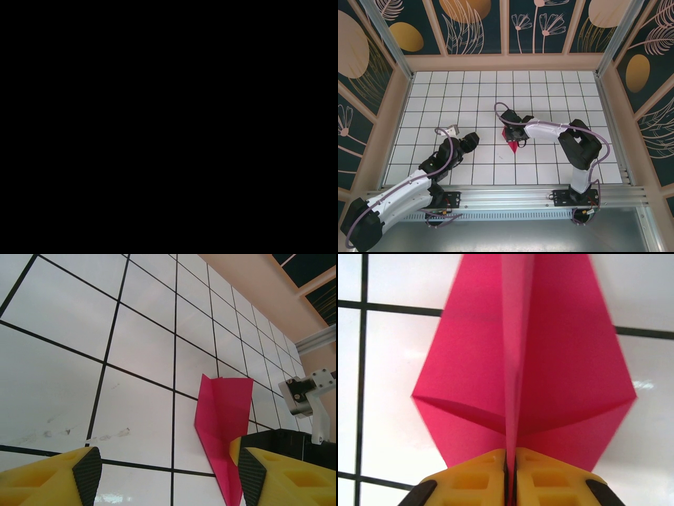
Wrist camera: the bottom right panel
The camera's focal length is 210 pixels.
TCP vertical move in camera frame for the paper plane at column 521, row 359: Up
